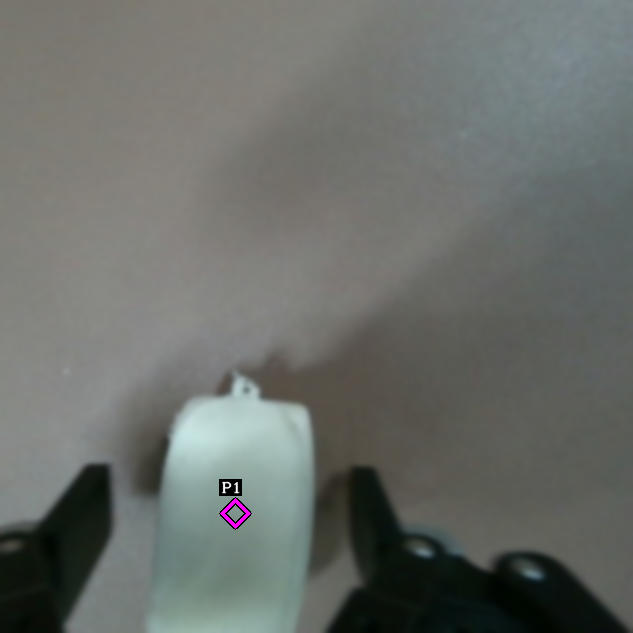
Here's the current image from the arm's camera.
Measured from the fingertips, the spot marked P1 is 5 centimeters away.
